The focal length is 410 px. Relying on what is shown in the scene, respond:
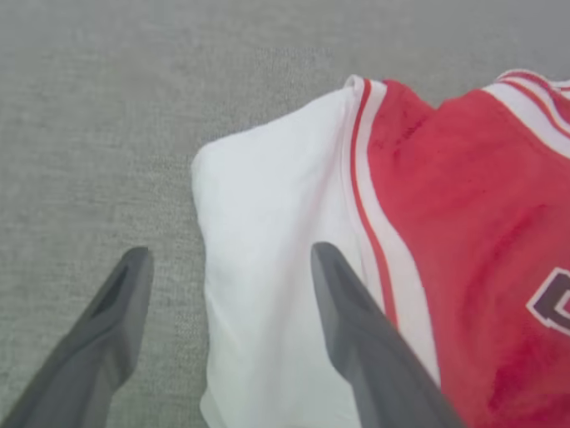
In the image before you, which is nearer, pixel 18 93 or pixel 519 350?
pixel 519 350

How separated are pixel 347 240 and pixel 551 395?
0.08 metres

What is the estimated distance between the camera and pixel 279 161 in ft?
0.53

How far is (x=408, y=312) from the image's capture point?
14.6cm

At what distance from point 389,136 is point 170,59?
12.2 centimetres

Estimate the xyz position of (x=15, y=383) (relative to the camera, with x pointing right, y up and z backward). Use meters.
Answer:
(-0.091, -0.057, -0.126)

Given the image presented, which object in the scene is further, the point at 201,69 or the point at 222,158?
the point at 201,69

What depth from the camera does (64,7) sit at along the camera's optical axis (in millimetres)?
228

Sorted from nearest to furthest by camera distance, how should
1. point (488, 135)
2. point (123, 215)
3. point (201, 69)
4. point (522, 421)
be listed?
point (522, 421) → point (123, 215) → point (488, 135) → point (201, 69)

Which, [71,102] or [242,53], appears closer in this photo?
[71,102]

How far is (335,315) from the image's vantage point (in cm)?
8.4

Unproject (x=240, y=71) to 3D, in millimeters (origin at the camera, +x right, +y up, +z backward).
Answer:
(-24, 77, -220)

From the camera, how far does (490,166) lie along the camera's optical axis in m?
0.18

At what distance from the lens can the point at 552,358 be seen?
0.14 metres

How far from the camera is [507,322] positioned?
149mm

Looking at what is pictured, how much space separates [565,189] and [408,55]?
0.12 meters

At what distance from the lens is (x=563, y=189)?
0.606 ft

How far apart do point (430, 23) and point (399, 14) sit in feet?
0.07

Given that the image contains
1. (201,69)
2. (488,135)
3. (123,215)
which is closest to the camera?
(123,215)

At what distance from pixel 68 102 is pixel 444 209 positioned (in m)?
0.18

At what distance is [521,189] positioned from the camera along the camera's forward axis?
0.18 metres

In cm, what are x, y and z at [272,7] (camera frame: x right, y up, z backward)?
(-0.9, 13.3, -26.3)

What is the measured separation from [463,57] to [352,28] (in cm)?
7.3
